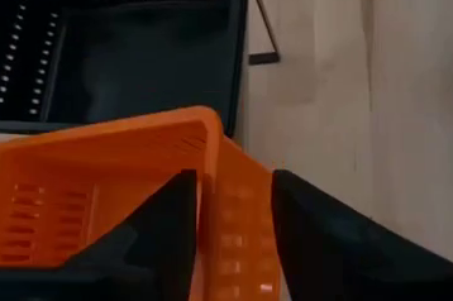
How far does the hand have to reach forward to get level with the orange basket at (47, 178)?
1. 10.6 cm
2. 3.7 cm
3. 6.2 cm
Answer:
1
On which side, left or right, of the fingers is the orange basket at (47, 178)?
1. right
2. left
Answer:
2
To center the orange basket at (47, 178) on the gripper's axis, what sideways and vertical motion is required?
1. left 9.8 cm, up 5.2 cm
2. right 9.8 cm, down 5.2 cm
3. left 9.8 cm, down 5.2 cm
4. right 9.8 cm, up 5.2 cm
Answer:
3
